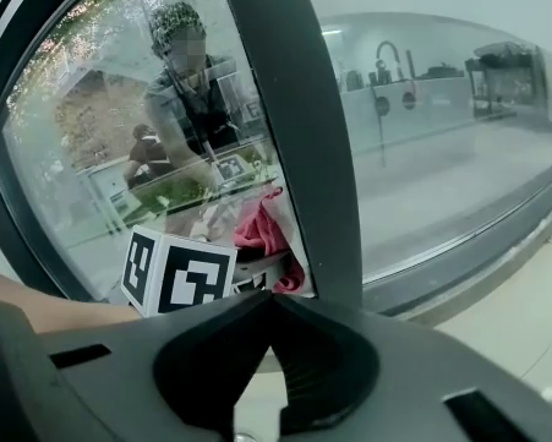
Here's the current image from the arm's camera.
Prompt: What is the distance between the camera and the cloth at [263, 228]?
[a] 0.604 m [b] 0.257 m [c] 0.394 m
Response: b

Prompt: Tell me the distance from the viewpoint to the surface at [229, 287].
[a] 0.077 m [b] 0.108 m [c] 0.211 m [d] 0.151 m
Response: d

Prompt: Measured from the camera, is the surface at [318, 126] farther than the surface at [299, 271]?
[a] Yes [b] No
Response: b

